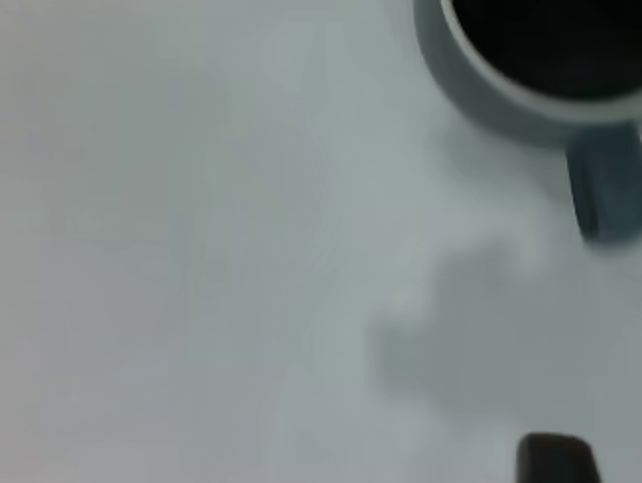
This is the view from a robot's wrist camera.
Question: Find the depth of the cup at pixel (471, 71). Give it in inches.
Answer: 13.0 inches

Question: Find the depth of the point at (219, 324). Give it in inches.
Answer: 16.7 inches

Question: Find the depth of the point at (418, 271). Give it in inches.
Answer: 16.4 inches

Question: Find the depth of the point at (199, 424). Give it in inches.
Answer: 16.8 inches

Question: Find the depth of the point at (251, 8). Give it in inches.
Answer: 16.4 inches

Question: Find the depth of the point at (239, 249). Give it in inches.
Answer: 16.6 inches

